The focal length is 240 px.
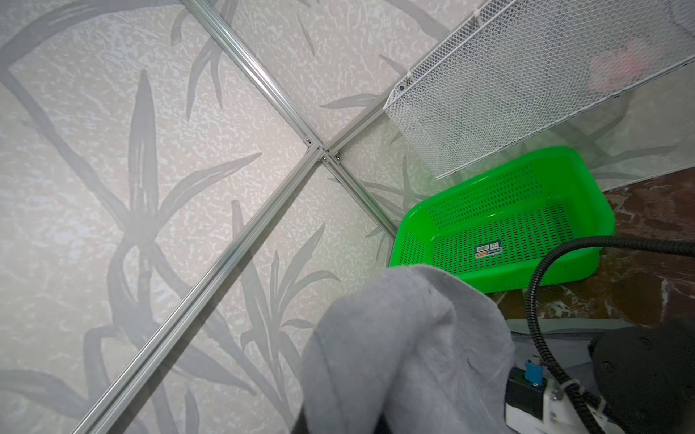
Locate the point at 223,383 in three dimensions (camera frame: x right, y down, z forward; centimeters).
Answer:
(-20.8, 26.5, 41.2)

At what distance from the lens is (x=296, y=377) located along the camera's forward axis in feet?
1.62

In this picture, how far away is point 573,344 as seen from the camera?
12.81 inches

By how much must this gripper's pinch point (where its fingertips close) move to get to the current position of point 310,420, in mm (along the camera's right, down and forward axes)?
(-8, -5, -35)

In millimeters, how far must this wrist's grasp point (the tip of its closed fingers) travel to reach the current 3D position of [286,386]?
475

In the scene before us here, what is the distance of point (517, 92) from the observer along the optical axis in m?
0.39

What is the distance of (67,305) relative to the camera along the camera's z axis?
324 millimetres

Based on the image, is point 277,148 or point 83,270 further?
point 277,148

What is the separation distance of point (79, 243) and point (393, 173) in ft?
2.04

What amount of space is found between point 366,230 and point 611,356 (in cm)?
59.7

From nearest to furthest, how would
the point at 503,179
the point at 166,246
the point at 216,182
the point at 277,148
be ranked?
the point at 166,246, the point at 216,182, the point at 503,179, the point at 277,148

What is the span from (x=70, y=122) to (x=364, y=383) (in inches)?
21.90

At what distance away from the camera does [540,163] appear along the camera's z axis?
0.48 metres

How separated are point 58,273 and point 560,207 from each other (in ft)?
2.71

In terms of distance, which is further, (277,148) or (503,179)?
(277,148)

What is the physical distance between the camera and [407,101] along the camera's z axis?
1.440ft

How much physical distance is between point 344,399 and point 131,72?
62.2 cm

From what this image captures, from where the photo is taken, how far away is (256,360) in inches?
17.89

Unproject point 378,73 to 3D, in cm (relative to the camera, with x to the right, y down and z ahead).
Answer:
(7.0, -28.5, 52.1)

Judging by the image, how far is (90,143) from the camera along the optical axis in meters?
0.38

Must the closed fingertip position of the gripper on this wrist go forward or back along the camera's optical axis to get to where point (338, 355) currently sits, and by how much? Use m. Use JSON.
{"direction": "back", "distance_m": 0.036}

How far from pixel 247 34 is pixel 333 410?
2.334 feet

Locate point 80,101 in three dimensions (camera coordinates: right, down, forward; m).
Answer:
(-0.425, -0.172, 0.389)

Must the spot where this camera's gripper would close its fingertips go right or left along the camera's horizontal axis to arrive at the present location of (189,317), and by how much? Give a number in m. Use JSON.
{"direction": "left", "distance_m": 0.239}

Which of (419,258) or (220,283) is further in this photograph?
(419,258)

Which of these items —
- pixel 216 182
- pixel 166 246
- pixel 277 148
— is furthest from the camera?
pixel 277 148

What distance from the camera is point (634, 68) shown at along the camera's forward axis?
0.31 m
